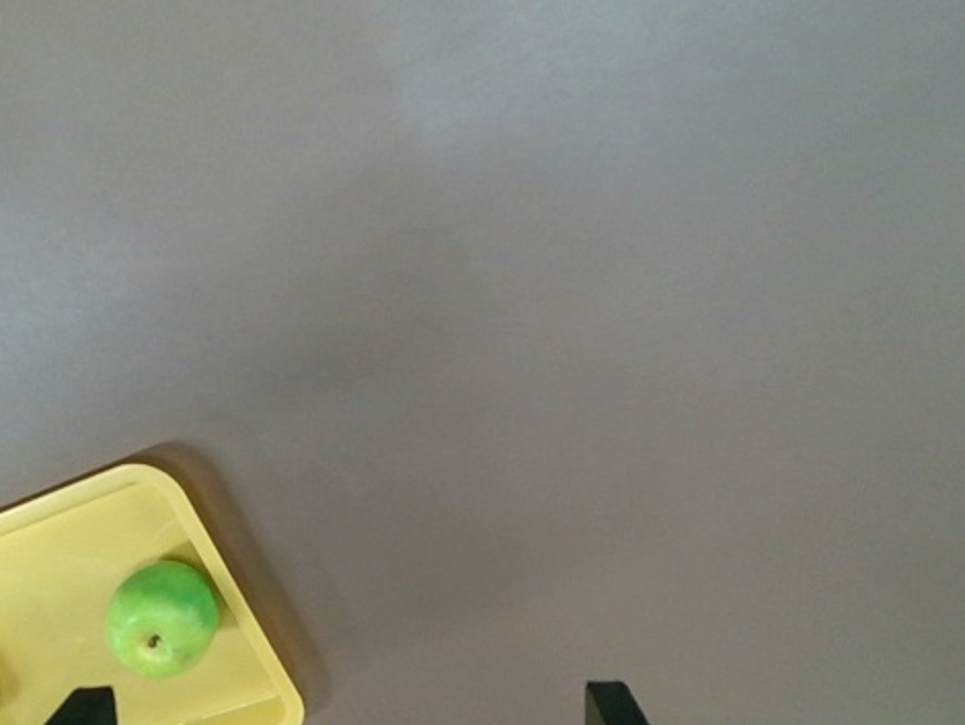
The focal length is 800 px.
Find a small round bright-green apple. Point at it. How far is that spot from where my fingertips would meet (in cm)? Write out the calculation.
Where the fingertips would meet: at (353, 699), depth ≈ 16.4 cm
Small round bright-green apple: at (161, 627), depth ≈ 56.6 cm
Forward = object depth - fingertip depth = 56.6 - 16.4 = 40.2 cm
Right of the fingertips ≈ -16.4 cm
Down from the fingertips ≈ 9.6 cm
Distance = √(forward² + right² + down²) = √(40.2² + (-16.4)² + 9.6²) = 44.5 cm
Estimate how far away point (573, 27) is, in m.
0.465
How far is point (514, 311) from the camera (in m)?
0.531
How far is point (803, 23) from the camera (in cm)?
45.3
